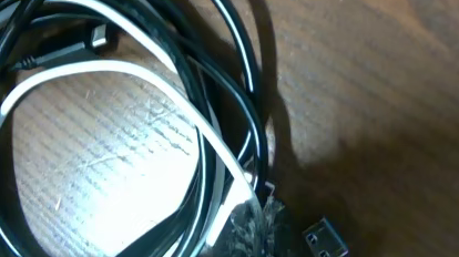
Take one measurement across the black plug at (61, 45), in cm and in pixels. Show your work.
True size ≈ 1.0 cm
Opposite edges: (59, 34), (65, 63)
Size in the image = √((65 − 59)² + (63 − 34)²) = 30 px
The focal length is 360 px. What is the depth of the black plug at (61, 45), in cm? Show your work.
Depth = focal length × true size / size in the image = 360 × 1.0 / 30 = 12.0 cm
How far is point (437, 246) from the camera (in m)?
0.10
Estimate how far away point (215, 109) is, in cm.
10.8
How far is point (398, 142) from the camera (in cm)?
10.2
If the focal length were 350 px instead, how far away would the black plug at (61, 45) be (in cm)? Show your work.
Depth = focal length × true size / size in the image = 350 × 1.0 / 30 = 11.7 cm
